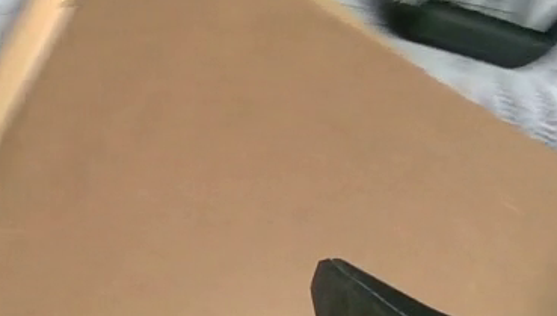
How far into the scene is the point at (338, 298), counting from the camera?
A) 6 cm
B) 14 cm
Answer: B)
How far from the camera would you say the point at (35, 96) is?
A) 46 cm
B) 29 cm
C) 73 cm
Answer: B)
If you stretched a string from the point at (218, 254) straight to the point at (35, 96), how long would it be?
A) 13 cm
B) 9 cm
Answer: A)
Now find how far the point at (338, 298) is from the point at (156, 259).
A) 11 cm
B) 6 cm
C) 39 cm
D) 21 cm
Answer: D)
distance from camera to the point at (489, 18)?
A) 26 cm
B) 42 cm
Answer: B)
